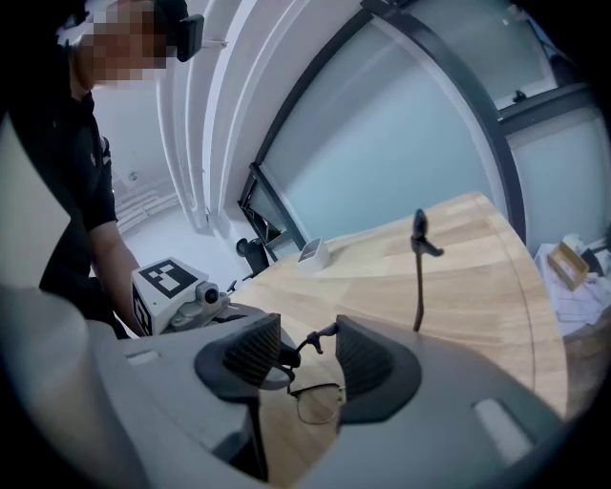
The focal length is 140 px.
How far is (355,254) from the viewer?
461mm

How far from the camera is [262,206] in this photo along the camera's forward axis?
215.3cm

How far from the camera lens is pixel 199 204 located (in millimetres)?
1933

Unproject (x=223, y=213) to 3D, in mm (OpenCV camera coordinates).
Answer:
(-1452, -520, 2292)

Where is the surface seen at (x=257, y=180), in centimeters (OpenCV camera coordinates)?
(-59.3, -74.3, 159.3)

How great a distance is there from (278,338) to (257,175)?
176.5 cm

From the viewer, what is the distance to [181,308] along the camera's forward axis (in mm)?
117

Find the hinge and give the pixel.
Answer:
[320,335]

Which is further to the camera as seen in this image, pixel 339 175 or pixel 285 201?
pixel 285 201

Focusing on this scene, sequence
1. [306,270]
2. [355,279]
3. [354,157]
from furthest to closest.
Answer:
[354,157] → [306,270] → [355,279]

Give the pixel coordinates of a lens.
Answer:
(317,402)

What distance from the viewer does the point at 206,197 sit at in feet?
6.900

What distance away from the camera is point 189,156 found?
1044 millimetres

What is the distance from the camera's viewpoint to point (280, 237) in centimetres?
202.6

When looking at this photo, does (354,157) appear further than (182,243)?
No

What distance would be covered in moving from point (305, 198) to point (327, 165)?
0.429 m

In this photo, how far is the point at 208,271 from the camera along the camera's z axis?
256.4 cm

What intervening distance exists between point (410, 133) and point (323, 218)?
3.176 feet

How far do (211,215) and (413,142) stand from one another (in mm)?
3263
